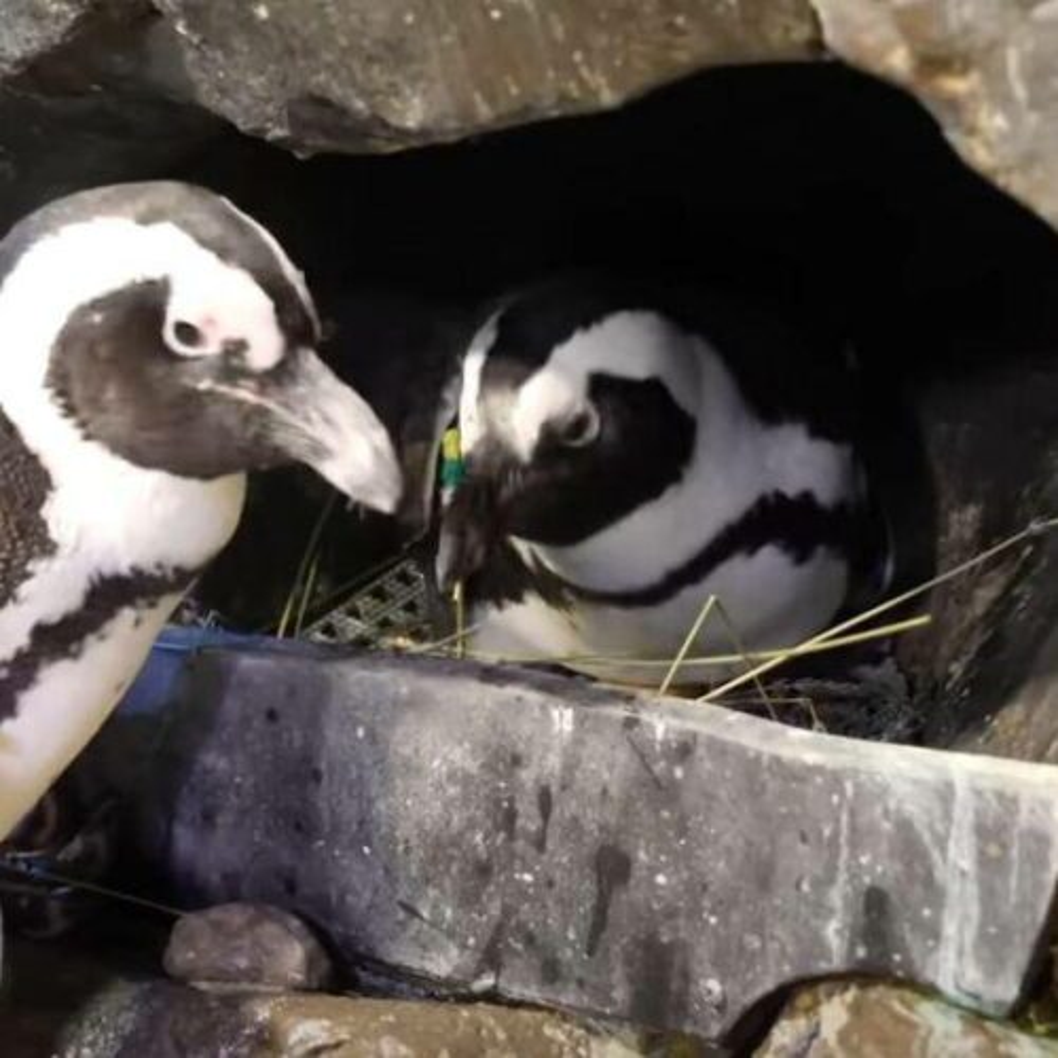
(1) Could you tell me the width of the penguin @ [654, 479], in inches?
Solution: 8.2 in
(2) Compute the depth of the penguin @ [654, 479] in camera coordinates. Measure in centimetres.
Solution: 167.4 cm
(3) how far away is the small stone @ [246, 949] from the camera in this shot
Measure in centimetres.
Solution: 144.5 cm
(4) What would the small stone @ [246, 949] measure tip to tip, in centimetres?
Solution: 6.9 cm
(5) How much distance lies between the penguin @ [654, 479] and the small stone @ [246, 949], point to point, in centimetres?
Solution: 35.8 cm
